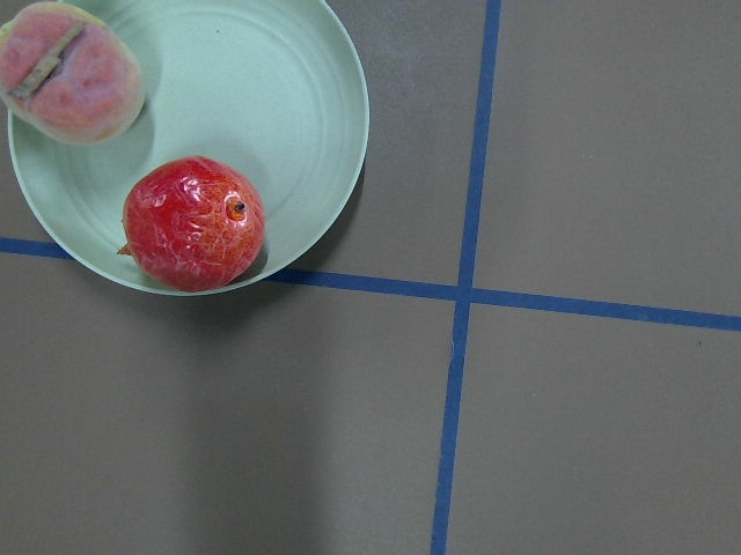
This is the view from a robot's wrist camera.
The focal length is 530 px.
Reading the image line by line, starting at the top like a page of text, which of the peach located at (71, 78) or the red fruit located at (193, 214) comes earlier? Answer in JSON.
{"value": "the peach"}
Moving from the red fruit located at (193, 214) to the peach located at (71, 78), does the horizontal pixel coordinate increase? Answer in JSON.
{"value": "no"}
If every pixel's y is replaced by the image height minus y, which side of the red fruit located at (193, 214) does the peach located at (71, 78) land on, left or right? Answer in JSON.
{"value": "left"}
